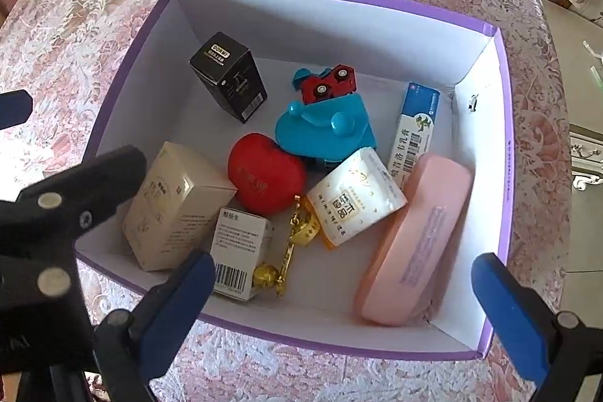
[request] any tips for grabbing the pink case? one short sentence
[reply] Grip it gently across its narrow width and lift it straight up.
[request] gripper aperture needed for the tissue pack at <357, 201>?
[reply] ~2.7 inches
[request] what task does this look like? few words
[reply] Picking or sorting small items
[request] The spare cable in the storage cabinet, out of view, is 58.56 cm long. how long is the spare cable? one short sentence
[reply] The spare cable is 58.56 cm long.
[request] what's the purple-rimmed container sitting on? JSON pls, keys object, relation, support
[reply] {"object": "purple-rimmed container", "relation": "on", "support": "floral cloth"}
